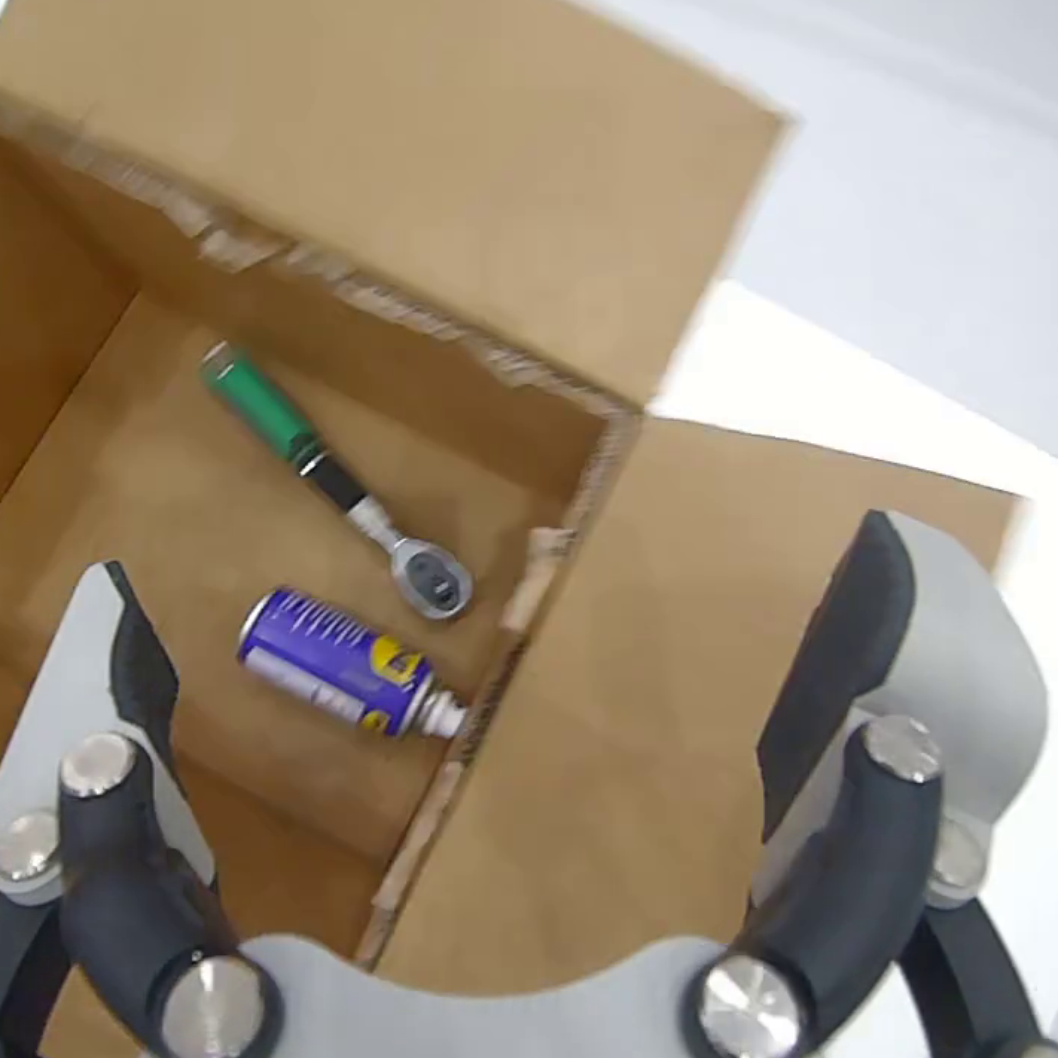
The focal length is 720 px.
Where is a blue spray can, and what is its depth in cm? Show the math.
Location: (337, 659)
Edge pixels: (333, 717), (377, 632)
Span in pixels = sqrt((377 - 333)^2 + (717 - 632)^2) = 96 px
Physical span: about 4.4 cm
Distance = focal length * physical span / span in pixels = 720 * 4.4 / 96 = 33.0 cm
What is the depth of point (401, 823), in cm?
37.2
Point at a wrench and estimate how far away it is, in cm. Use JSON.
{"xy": [328, 479], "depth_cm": 39.1}
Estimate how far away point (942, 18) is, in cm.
126.9
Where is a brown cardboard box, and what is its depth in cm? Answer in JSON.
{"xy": [328, 78], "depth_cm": 26.7}
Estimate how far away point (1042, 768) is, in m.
0.400
